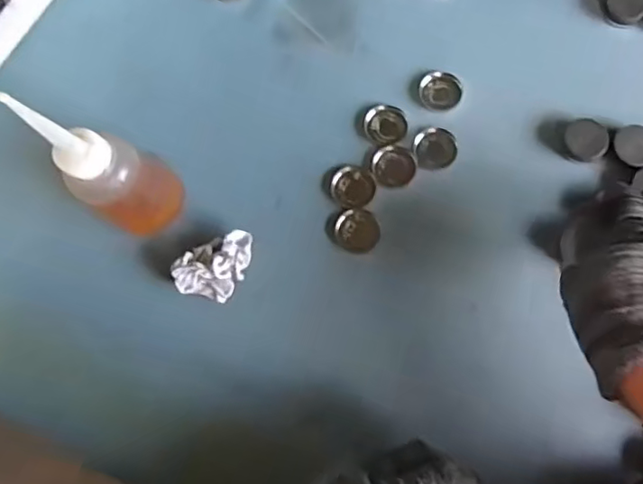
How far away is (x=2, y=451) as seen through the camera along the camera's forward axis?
1.19 meters

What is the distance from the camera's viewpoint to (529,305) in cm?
38.8

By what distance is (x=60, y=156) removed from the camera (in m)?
0.37

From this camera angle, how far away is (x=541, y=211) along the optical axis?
395 mm

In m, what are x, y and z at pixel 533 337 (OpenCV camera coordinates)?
(0.152, 0.067, 0.385)

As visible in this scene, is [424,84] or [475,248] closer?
[475,248]

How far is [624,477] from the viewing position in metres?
0.35

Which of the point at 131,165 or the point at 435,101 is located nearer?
the point at 131,165

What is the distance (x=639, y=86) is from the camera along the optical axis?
41.4 cm

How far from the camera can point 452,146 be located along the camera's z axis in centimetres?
42.9

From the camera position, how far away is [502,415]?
0.38 metres

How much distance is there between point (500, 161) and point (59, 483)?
114.4 centimetres

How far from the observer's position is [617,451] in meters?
0.35

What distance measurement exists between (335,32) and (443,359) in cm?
28.5

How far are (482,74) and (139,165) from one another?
26.5cm

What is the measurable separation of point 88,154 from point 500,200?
0.28 metres

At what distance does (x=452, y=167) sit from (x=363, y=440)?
0.21 metres

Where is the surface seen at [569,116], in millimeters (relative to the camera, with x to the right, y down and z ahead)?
(195, -99, 414)

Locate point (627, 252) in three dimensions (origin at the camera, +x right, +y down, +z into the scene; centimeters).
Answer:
(16.9, 0.6, 29.0)

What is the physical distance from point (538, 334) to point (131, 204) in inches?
11.66

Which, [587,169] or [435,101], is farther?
[435,101]
